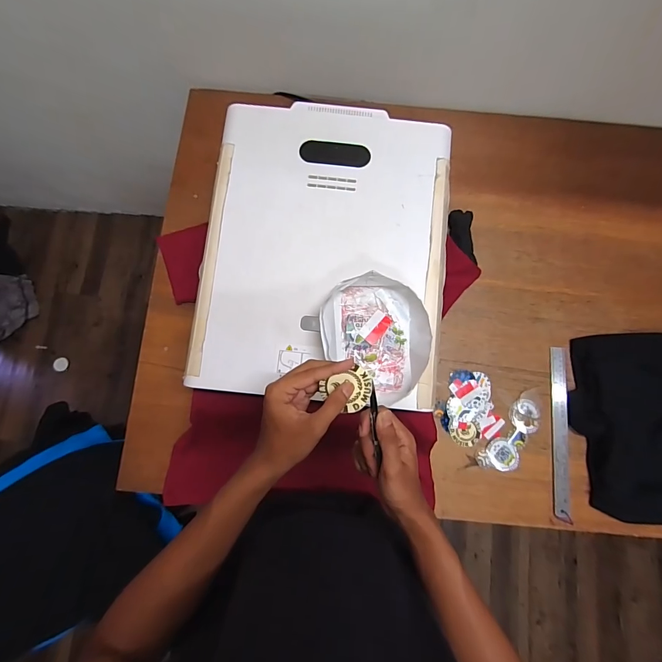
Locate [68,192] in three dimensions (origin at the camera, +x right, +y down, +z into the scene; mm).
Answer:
(-1206, -637, 1633)

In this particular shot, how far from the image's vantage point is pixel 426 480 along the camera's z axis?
0.694 meters

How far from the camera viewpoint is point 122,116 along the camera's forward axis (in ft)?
5.141

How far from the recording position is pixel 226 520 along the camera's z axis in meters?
0.377

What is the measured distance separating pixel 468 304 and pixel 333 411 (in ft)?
1.601

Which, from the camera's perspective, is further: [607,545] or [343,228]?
[607,545]

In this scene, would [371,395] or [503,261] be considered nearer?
[371,395]

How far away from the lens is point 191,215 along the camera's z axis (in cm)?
80.1

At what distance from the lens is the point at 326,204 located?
23.96 inches

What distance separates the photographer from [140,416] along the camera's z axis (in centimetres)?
70.3

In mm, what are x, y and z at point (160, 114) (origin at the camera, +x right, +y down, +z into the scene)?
(-776, -988, 1620)

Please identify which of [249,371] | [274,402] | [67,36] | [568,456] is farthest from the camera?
[67,36]

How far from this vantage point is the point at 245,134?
24.46 inches

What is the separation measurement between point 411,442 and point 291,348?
23.9 cm

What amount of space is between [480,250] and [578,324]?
0.255m

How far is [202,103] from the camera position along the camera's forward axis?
0.837 m

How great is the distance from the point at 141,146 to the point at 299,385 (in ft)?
5.825

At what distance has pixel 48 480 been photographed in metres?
0.793

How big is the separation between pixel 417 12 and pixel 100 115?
1.373 metres

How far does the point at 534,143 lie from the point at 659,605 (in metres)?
1.796

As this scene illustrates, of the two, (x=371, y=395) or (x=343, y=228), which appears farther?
(x=343, y=228)

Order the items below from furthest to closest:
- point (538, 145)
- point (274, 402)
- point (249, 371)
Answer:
point (538, 145) > point (249, 371) > point (274, 402)

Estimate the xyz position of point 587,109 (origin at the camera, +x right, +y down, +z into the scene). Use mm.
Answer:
(563, -486, 780)
